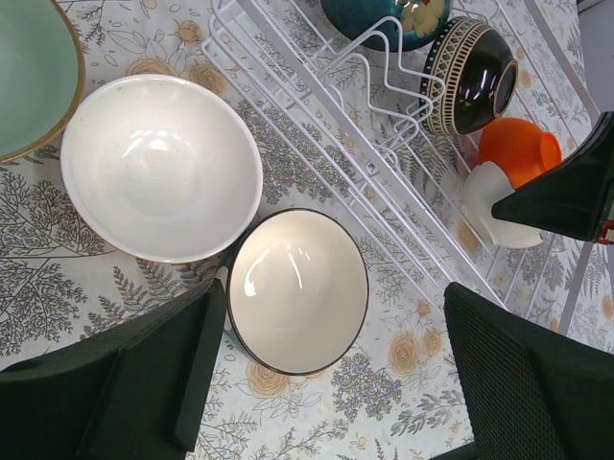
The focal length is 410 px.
- Tell me the distance from the viewpoint to the point at (162, 295).
- 29.9 cm
- How far off is the white bowl at (161, 168) from whoever took this picture?
- 29.9 cm
- Please estimate how far the dark brown bowl at (471, 78) lies from the white bowl at (161, 168).
- 26.6 cm
- Camera distance of the point at (501, 354)?
- 9.1 cm
- Estimate depth: the dark brown bowl at (471, 78).
- 35.0 cm
- What's the distance to the dish rack at (332, 144) from the camera position?
- 39.4 cm
